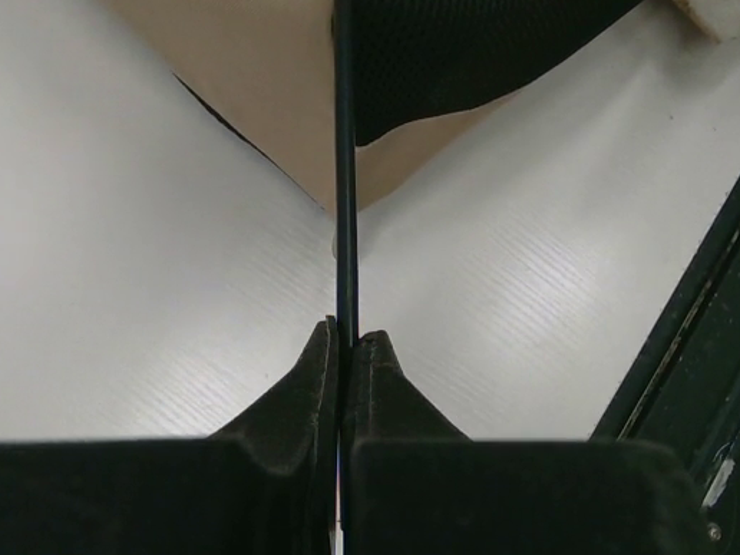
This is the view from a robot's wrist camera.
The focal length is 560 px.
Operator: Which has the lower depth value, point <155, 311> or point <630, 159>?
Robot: Point <155, 311>.
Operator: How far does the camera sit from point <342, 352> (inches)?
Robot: 5.0 inches.
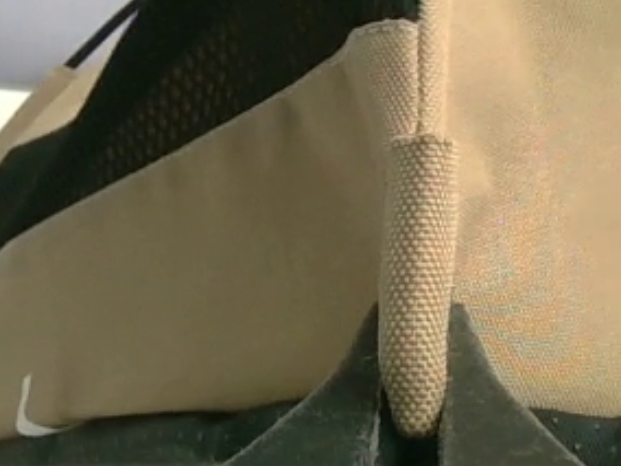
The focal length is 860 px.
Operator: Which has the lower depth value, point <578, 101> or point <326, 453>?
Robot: Point <326, 453>.
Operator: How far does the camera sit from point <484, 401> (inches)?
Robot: 3.9 inches.
